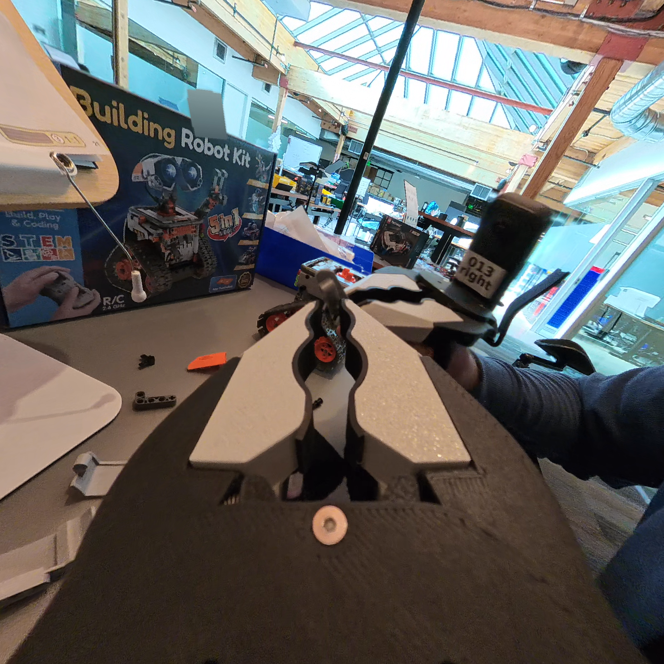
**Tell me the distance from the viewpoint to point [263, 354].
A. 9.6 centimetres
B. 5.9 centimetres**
A

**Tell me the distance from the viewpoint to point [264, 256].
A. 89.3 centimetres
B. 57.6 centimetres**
B

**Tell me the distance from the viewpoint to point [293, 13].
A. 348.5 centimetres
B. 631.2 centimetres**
A

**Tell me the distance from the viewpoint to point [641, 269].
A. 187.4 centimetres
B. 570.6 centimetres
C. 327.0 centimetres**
C

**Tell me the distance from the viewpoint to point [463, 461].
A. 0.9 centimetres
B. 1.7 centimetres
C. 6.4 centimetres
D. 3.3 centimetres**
C

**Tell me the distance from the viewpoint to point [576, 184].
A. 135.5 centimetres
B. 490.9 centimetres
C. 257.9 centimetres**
B

